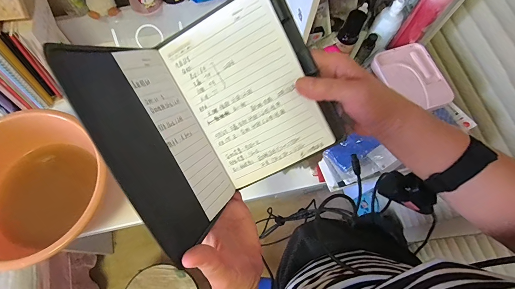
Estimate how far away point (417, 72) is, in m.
0.652
